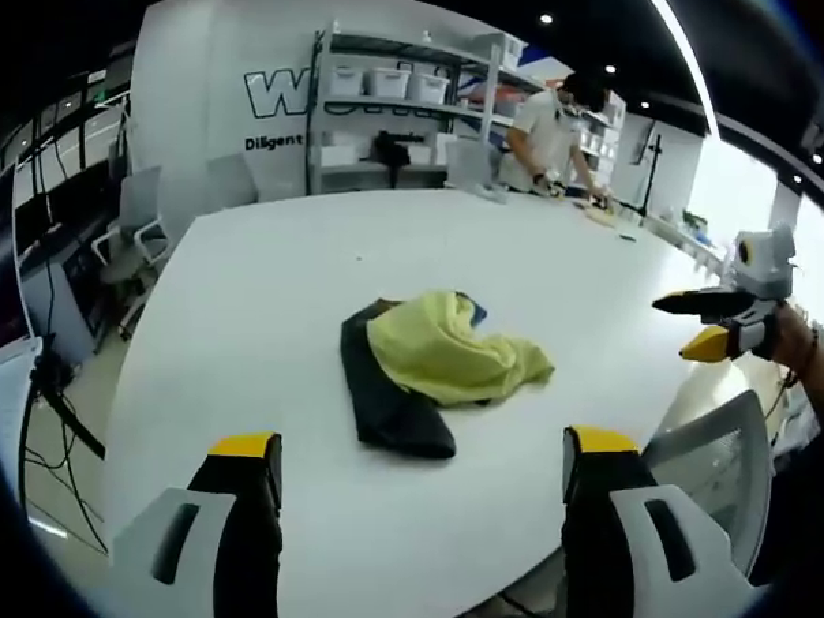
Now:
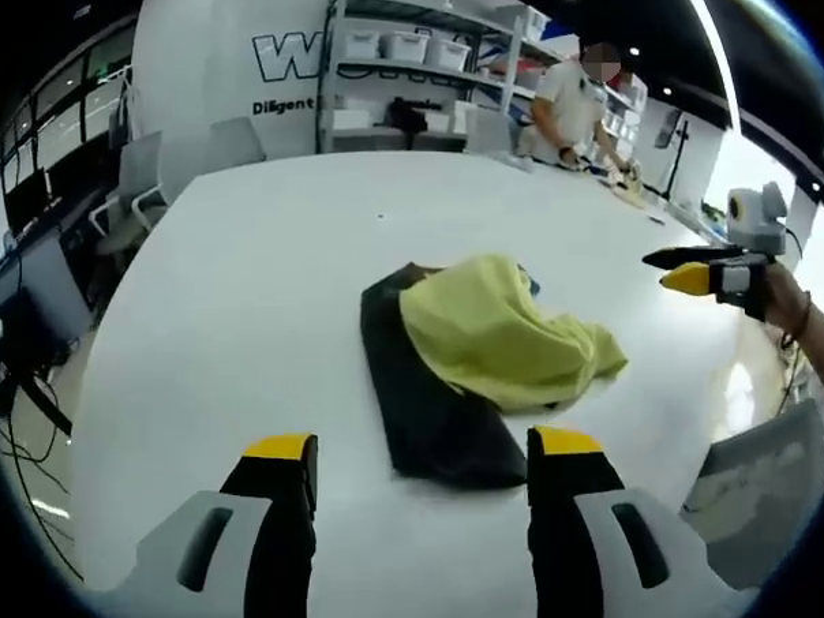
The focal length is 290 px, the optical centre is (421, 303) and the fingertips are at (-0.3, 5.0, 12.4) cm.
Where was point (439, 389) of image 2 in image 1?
[394, 390]
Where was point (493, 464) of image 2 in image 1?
[427, 438]
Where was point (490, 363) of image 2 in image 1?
[430, 371]
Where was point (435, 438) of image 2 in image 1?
[388, 420]
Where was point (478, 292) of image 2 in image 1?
[421, 320]
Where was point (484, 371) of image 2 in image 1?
[427, 377]
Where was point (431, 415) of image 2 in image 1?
[387, 408]
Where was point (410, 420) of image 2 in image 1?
[373, 412]
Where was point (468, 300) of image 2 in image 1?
[414, 326]
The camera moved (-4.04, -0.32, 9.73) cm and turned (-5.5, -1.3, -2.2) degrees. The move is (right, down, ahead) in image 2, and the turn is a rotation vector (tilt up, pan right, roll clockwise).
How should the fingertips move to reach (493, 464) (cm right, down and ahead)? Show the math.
In image 1: (427, 438)
Lens distortion: too large to triangulate
Depth ≈ 16.4 cm
Right of the camera ≈ 4.7 cm
Down from the camera ≈ 10.5 cm
From the fingertips = (right, down, depth) - fingertips = (4.7, 10.5, 16.4) - (-0.3, 5.0, 12.4) = (5.0, 5.5, 4.0) cm
Would the fingertips close on that exact spot? no
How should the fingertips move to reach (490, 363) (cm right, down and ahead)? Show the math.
In image 1: (430, 371)
Lens distortion: small
With the camera's turn undone = (430, 371) rotated by (5.5, 1.3, 2.2) degrees = (434, 343)
Shift in x = 434 - 490 = -56 px
Pixels from centre = 434 - 421 = 13 px
Depth = (focal length · move right - pixels from centre · move ahead) / shift = (290 · (-4.04) - 13 · 9.73) / (-56) = (-1171.6 - 126.49) / (-56) = -1298.09 / (-56) = 23.2 cm
Right of the camera ≈ 5.7 cm
Down from the camera ≈ 5.0 cm
From the fingertips = (right, down, depth) - fingertips = (5.7, 5.0, 23.2) - (-0.3, 5.0, 12.4) = (6.0, 0.0, 10.8) cm
Would the fingertips close on that exact spot? no
